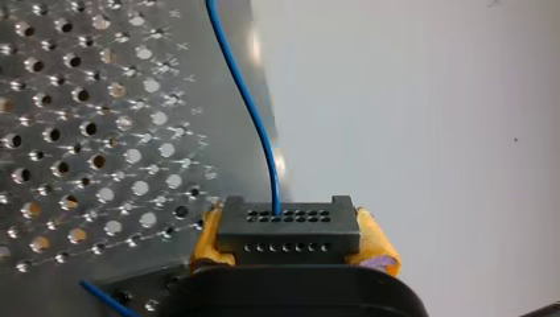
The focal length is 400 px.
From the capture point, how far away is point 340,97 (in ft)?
0.927

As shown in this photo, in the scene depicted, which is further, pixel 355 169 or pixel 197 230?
pixel 355 169

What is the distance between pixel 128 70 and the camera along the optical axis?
0.238 metres

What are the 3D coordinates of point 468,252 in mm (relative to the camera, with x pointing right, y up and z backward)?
(151, -67, -323)

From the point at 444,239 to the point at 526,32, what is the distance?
0.600 feet

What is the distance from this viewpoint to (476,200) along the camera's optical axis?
320mm

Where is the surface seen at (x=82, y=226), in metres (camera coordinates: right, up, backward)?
(-0.116, -0.033, -0.233)

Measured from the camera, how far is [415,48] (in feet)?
0.976

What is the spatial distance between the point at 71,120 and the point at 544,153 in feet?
1.178

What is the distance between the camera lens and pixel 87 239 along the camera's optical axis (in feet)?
0.767

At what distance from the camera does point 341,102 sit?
0.283 meters

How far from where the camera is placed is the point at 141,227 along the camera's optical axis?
0.242 m

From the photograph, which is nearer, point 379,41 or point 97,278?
point 97,278

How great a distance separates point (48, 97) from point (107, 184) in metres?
0.059

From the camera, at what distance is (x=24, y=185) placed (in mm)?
224

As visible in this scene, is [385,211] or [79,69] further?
[385,211]

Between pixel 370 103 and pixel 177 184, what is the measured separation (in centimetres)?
14.7
